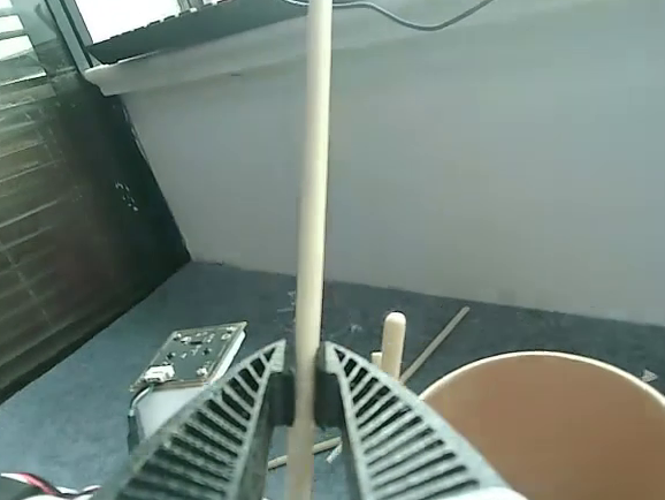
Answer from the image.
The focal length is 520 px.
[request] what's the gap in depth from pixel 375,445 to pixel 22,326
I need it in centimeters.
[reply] 56.9 centimeters
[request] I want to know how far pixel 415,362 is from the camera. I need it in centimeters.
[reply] 48.4 centimeters
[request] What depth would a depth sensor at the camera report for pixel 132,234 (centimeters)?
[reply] 75.7 centimeters
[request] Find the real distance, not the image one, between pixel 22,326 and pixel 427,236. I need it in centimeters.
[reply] 51.7 centimeters
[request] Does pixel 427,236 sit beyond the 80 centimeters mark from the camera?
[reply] no
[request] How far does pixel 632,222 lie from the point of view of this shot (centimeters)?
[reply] 41.3 centimeters
